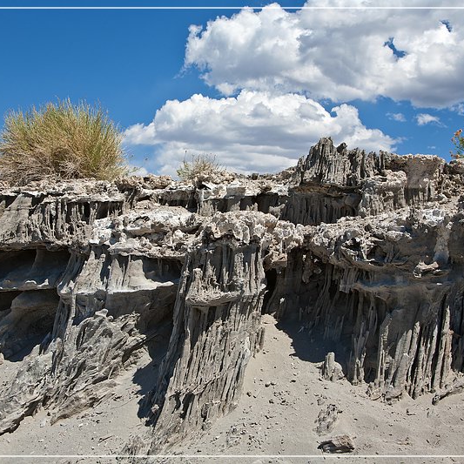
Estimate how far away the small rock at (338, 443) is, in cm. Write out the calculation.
Edges: (317, 446), (354, 443)
True size ≈ 33.6 cm
Size in the image = √((354 - 317)² + (446 - 443)²) = 37 px
Focal length ≈ 570 px
Depth = focal length × true size / size in the image = 570 × 33.6 / 37 = 517.6 cm
